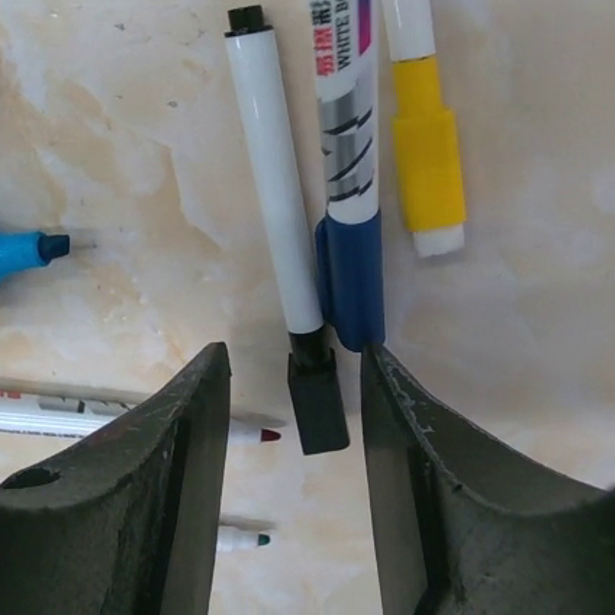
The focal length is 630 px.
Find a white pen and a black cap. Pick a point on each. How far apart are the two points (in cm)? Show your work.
White pen: at (274, 166), depth ≈ 13.2 cm
Black cap: at (321, 411), depth ≈ 15.4 cm
Offset across the image ≈ 5.7 cm
Depth offset = 15.4 - 13.2 = 2.2 cm
Total distance = sqrt(offset across the image^2 + depth offset^2) = sqrt(5.7^2 + 2.2^2) = 6.1 cm
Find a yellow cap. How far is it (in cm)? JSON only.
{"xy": [427, 158], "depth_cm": 13.0}
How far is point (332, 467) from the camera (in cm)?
17.6
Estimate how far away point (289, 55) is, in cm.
13.1
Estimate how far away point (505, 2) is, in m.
0.128
